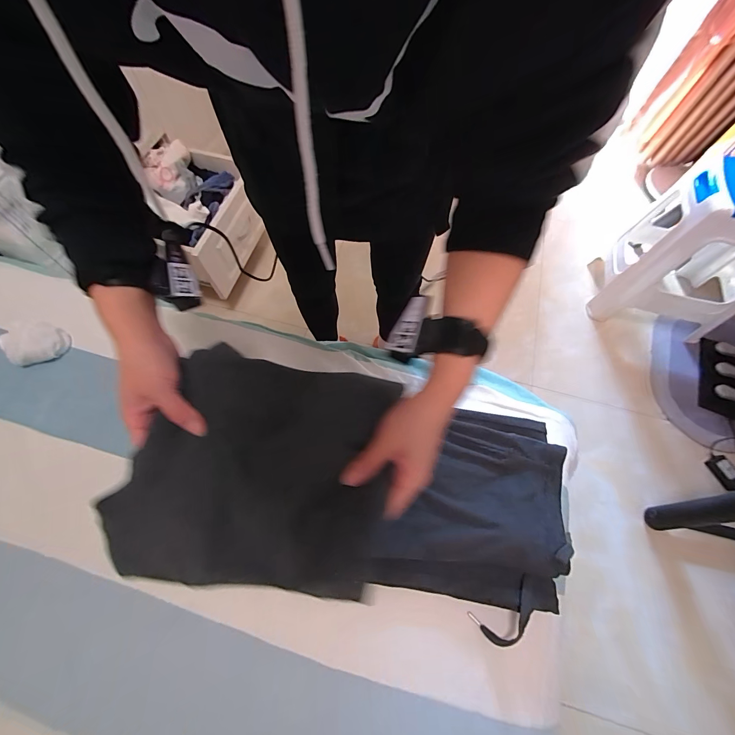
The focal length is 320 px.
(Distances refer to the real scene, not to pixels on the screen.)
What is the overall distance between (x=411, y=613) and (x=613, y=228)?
2.04m

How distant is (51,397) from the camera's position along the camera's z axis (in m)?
0.54

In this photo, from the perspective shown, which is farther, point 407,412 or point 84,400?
point 84,400

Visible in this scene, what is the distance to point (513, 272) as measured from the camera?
0.974 feet

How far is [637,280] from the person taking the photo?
107.0 cm

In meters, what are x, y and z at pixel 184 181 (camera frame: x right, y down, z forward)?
(-0.613, -0.624, 1.083)

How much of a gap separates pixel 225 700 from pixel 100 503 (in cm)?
40.1

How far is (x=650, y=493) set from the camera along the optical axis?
0.98m

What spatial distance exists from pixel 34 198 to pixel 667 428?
5.173 ft

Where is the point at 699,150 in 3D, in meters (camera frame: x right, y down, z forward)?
(1.521, -0.995, 1.479)

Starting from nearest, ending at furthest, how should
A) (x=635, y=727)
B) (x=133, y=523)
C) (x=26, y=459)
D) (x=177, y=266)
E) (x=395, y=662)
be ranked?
1. (x=133, y=523)
2. (x=177, y=266)
3. (x=395, y=662)
4. (x=26, y=459)
5. (x=635, y=727)

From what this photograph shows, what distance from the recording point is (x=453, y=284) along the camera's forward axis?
33.0cm

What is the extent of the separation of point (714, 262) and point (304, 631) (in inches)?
70.96

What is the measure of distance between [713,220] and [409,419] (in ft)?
3.86

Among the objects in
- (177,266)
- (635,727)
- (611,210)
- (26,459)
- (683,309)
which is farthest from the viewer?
(611,210)

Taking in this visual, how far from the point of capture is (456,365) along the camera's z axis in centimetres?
30.3

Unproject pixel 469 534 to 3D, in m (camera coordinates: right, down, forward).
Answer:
(0.136, 0.222, 0.429)

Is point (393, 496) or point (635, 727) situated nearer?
point (393, 496)

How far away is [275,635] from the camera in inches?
16.51

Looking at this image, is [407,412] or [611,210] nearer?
[407,412]

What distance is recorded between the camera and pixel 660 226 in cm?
122.3

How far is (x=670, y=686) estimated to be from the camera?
76.5 centimetres

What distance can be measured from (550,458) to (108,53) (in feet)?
2.16
